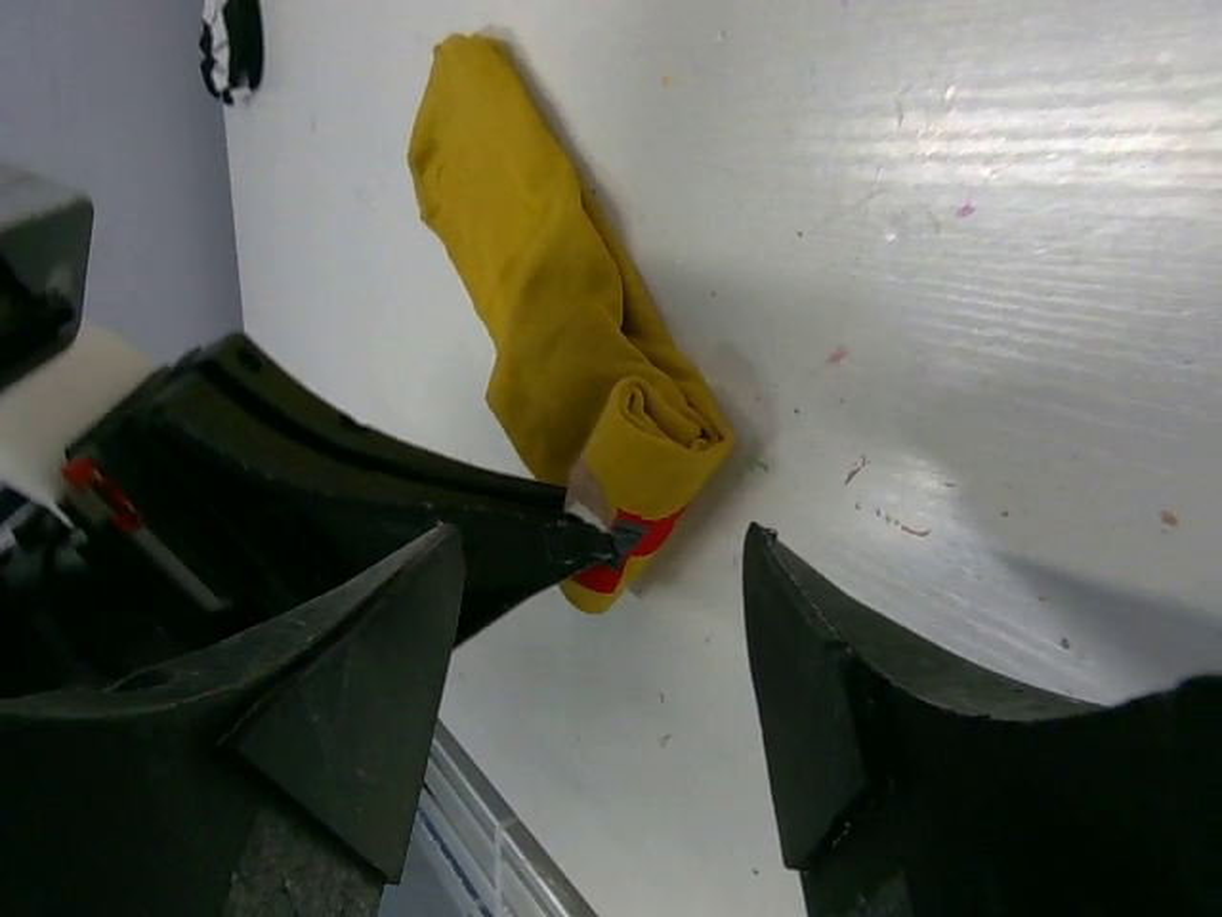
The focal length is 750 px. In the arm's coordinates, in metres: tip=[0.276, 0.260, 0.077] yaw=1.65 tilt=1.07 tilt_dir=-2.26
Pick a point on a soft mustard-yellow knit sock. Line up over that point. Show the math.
Soft mustard-yellow knit sock: at (655, 440)
Spot straight below the gripper: (814, 495)
Gap right in the image: about -0.025 m
Gap up in the image: about 0.013 m
Image right, in the arm's axes = (cos(yaw), sin(yaw)) = (cos(1.65), sin(1.65)) = (-0.079, 0.997)
Image up, in the arm's axes = (-sin(yaw), cos(yaw)) = (-0.997, -0.079)
Move = gap right * image right + gap up * image up = -0.025 * (-0.079, 0.997) + 0.013 * (-0.997, -0.079) = (-0.011, -0.026) m
New position = tip + move = (0.276, 0.260) + (-0.011, -0.026) = (0.265, 0.234) m
Length of the move = sqrt((-0.011)^2 + (-0.026)^2) = 0.028 m
Already lined up (within 0.02 m)? 0.028 >= 0.02, so no
